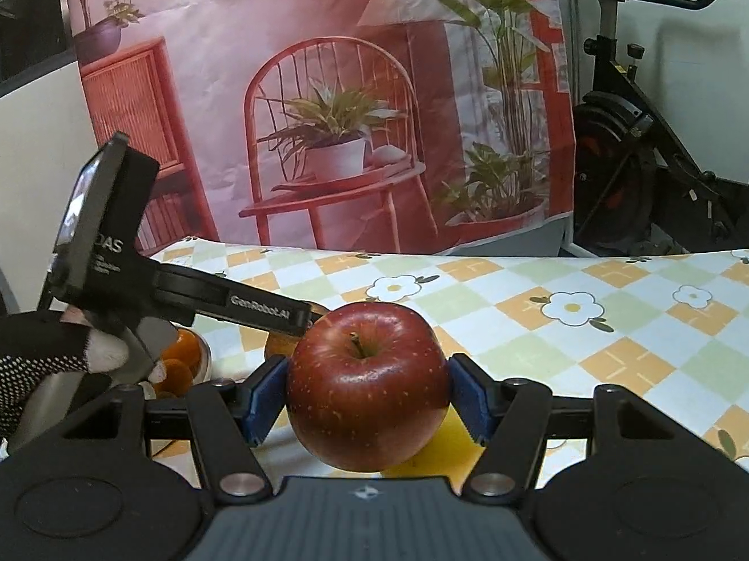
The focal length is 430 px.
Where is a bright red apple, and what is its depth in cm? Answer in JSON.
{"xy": [367, 386], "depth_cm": 11.1}
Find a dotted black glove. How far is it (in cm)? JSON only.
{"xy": [35, 366], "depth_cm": 16.1}
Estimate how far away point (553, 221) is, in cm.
121.5
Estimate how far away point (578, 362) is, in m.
0.278
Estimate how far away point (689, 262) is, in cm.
35.6
